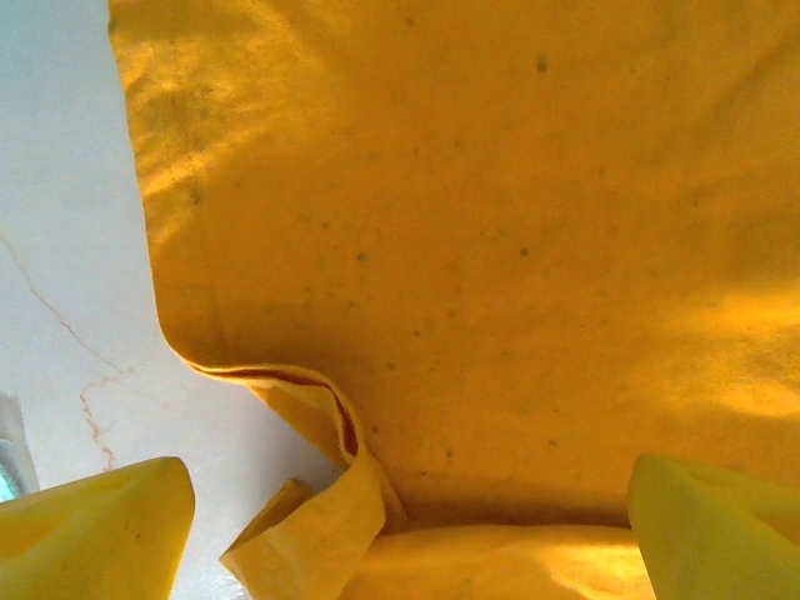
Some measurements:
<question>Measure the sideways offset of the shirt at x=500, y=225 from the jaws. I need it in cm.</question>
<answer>right by 3.0</answer>
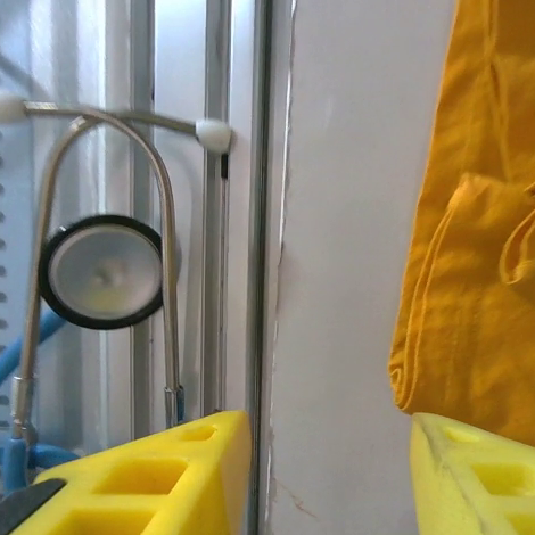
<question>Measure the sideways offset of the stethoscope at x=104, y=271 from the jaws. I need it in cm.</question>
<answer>left by 8.6</answer>
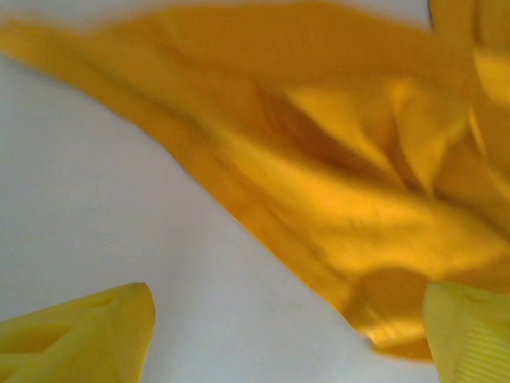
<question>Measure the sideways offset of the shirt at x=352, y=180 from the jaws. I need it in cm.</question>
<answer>right by 4.5</answer>
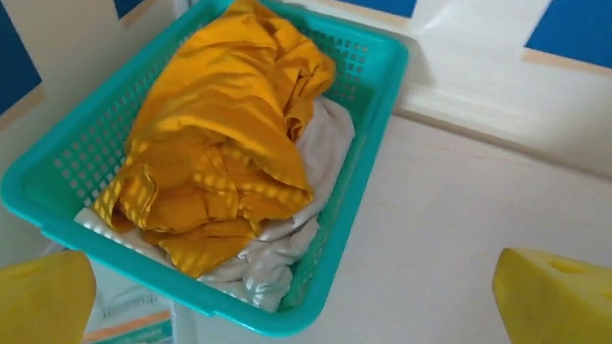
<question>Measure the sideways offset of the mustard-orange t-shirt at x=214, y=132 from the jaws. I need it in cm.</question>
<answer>left by 7.0</answer>
